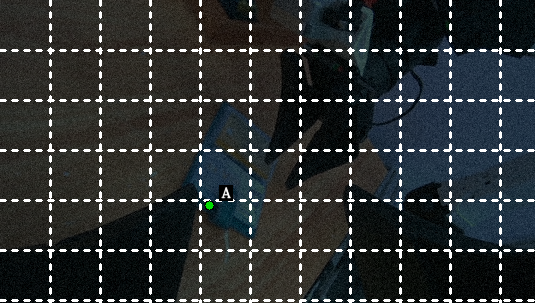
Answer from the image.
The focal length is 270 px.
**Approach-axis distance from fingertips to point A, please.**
60 mm

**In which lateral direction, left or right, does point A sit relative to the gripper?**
Left

